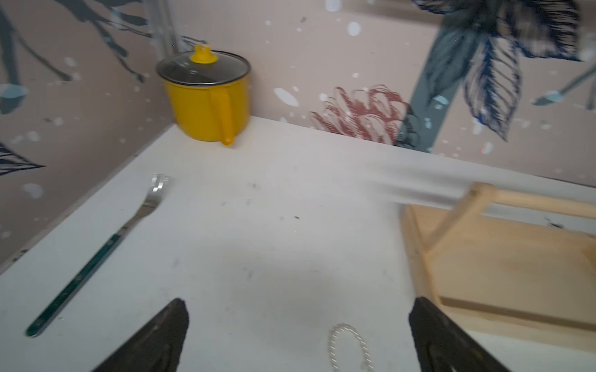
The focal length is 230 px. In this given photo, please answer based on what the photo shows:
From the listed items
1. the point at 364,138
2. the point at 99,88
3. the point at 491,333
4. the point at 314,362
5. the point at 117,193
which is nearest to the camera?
the point at 314,362

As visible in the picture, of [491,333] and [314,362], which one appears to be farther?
[491,333]

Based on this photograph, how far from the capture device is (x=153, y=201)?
1.210ft

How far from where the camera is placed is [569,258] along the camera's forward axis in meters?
0.366

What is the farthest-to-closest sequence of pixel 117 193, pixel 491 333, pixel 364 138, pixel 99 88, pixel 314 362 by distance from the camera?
1. pixel 364 138
2. pixel 99 88
3. pixel 117 193
4. pixel 491 333
5. pixel 314 362

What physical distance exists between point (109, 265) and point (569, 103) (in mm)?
821

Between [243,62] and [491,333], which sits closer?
[491,333]

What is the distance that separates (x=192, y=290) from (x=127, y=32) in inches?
18.23

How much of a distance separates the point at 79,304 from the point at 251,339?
199 mm

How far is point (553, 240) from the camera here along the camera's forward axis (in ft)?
1.194

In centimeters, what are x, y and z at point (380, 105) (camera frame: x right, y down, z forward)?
(19.0, -17.3, 52.4)

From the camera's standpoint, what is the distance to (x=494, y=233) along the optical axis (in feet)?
1.212

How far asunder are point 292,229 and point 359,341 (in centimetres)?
15.9

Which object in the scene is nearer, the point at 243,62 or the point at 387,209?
the point at 387,209

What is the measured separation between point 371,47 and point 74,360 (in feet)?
1.983

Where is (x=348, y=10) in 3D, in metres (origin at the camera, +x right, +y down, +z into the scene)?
(0.097, -0.312, 0.427)

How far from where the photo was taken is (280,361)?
249 mm

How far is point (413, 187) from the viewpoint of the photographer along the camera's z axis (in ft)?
1.470

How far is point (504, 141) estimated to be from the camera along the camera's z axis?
51.4 cm

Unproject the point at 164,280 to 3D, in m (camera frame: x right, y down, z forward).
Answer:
(-0.166, 0.109, 0.292)

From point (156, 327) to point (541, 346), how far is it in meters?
0.418

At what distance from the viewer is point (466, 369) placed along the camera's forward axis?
68 millimetres

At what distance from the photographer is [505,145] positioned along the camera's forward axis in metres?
0.519
